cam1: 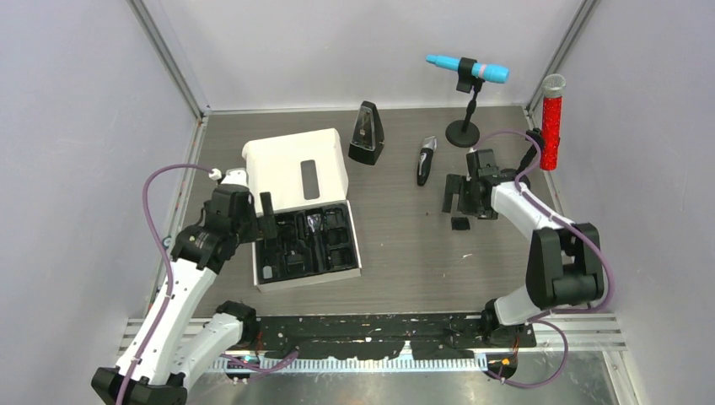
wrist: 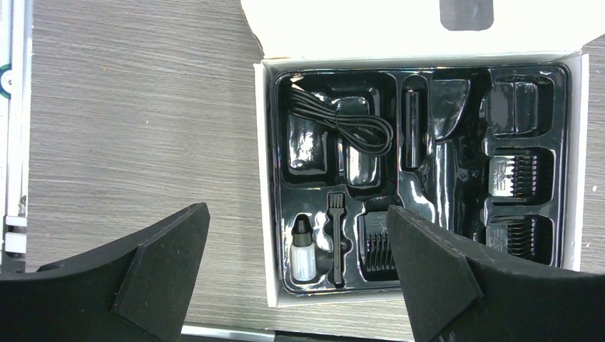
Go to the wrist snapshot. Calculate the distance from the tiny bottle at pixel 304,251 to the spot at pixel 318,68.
6.1 in
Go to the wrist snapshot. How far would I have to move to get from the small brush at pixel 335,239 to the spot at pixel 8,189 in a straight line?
13.8 in
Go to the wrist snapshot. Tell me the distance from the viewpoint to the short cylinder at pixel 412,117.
10.2 in
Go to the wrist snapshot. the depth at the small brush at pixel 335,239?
10.5 in
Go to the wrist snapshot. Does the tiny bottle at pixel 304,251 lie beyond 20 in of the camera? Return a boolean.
false
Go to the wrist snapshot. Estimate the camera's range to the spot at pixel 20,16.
12.0 in
